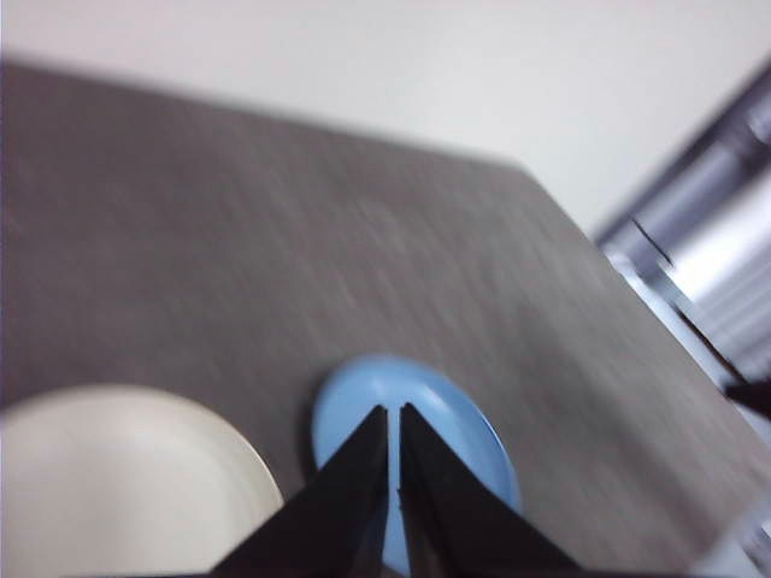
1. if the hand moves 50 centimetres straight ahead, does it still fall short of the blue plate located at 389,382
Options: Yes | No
No
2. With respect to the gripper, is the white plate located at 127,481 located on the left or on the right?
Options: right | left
left
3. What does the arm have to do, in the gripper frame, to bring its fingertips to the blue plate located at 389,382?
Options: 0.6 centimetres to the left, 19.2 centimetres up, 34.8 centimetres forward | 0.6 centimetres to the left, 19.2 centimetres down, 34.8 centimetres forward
0.6 centimetres to the left, 19.2 centimetres down, 34.8 centimetres forward
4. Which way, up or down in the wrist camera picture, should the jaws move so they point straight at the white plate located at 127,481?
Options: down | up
down
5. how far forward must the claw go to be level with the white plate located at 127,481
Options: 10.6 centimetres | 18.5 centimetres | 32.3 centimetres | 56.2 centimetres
18.5 centimetres
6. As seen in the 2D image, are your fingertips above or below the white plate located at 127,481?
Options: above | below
above
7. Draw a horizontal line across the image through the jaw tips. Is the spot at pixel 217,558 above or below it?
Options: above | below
below
